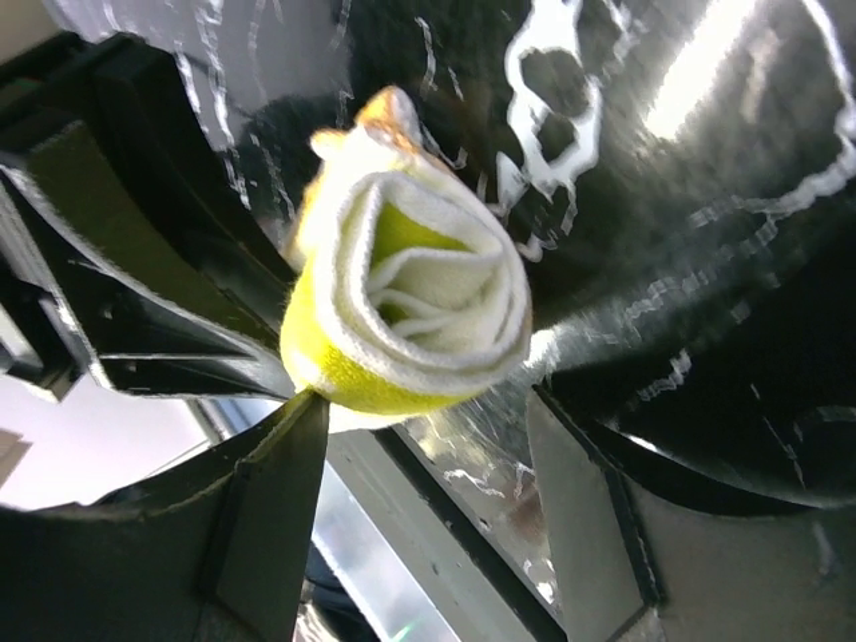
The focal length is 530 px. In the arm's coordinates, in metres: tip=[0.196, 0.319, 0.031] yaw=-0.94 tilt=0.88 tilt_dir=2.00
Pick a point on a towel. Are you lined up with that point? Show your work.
Towel: at (408, 313)
Going straight down, the gripper lands at: (487, 356)
Error right in the picture: about 0.004 m
Error up in the picture: about 0.038 m
Picture right, in the arm's axes = (cos(yaw), sin(yaw)) = (cos(-0.94), sin(-0.94)) = (0.590, -0.808)
Picture up, in the arm's axes = (-sin(yaw), cos(yaw)) = (0.808, 0.590)
Move = error right * picture right + error up * picture up = 0.004 * (0.590, -0.808) + 0.038 * (0.808, 0.590) = (0.033, 0.019) m
Goal = tip + move = (0.196, 0.319) + (0.033, 0.019) = (0.229, 0.338) m
Length of the move = sqrt(0.033^2 + 0.019^2) = 0.038 m
Lined up (within 0.02 m)? 0.038 >= 0.02, so no
